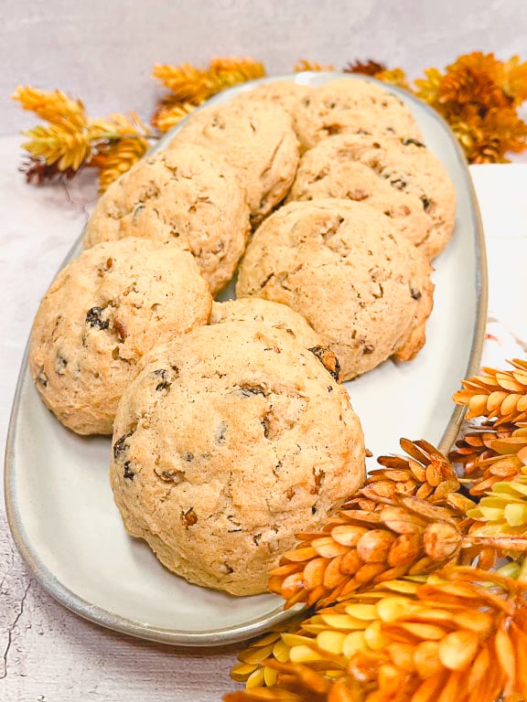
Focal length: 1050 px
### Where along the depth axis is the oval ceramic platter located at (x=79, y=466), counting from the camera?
35cm

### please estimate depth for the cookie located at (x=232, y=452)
30cm

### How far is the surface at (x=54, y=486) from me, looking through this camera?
34cm

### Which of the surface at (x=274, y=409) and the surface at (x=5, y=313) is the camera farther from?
The surface at (x=5, y=313)

